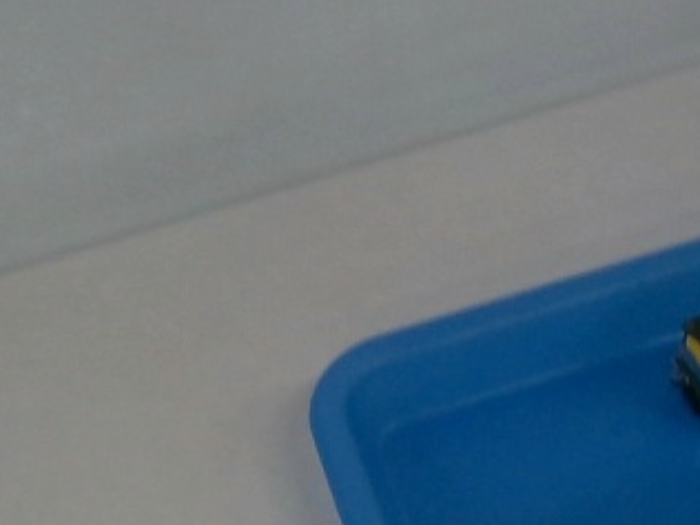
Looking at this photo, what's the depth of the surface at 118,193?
49.3 cm
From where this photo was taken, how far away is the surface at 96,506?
35.0 cm
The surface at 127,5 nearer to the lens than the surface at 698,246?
no
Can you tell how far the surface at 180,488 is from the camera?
35.2 cm
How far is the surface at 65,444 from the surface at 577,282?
22.5 cm
